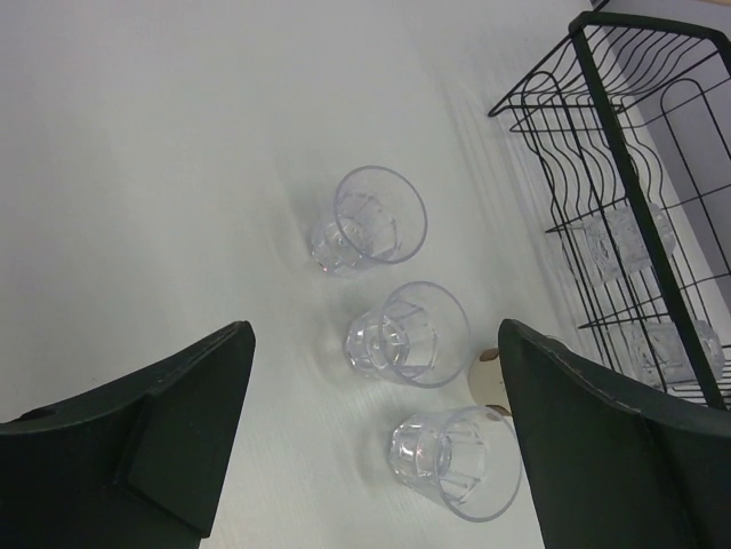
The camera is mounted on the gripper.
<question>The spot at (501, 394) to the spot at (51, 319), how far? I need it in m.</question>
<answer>0.374m</answer>
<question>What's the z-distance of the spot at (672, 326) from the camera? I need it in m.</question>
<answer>0.470m</answer>
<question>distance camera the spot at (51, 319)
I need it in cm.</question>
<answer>32.0cm</answer>
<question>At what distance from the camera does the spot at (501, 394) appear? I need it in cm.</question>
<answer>41.4cm</answer>
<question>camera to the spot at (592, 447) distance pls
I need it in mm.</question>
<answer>84mm</answer>
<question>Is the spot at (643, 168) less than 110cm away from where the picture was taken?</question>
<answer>yes</answer>
